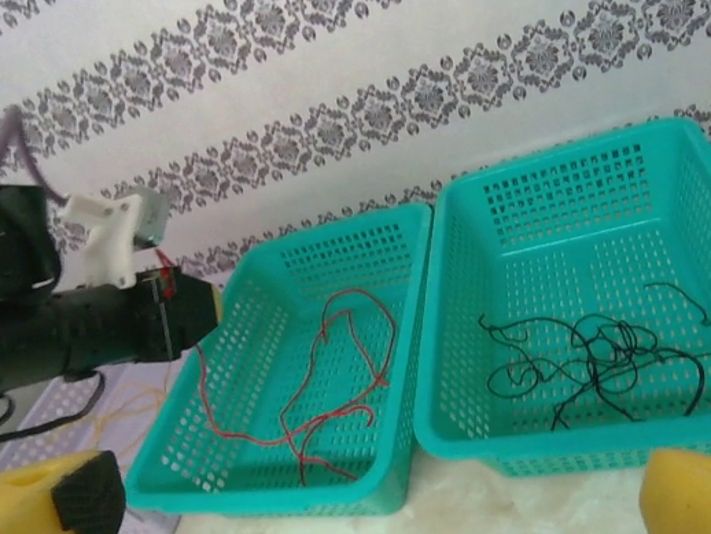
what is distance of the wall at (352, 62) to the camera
55.9 cm
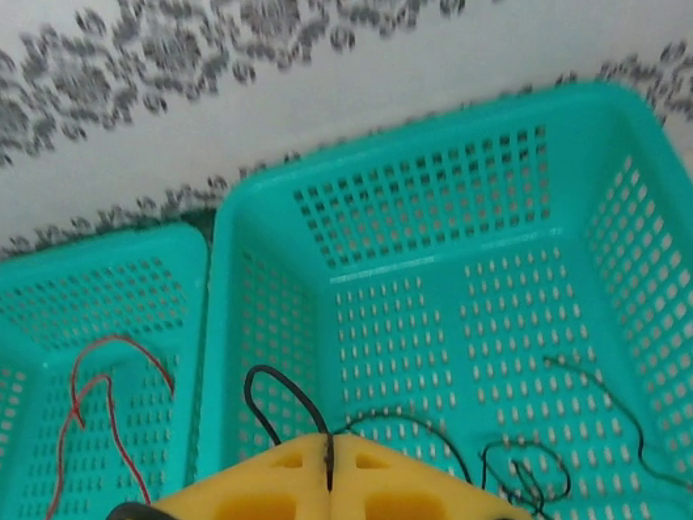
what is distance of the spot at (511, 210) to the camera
35.9 cm
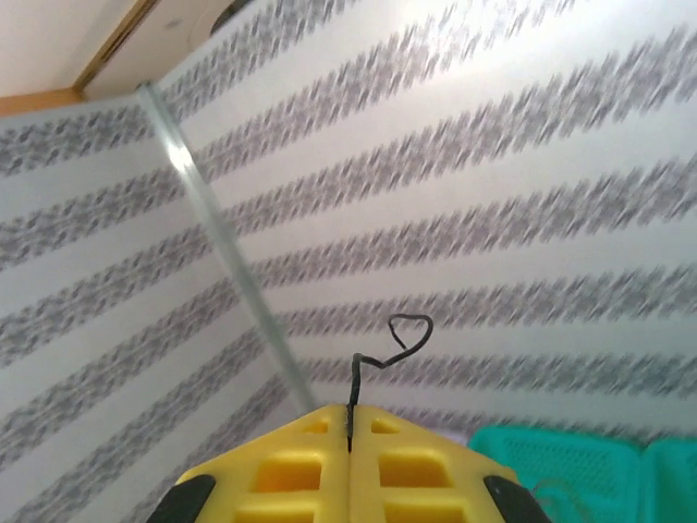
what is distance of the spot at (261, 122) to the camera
78.5 cm
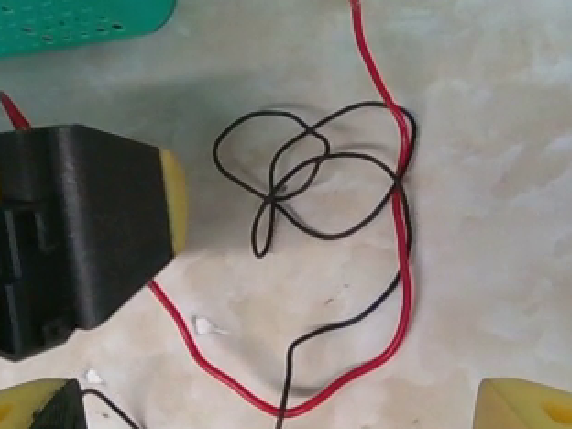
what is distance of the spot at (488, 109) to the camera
27.1 cm
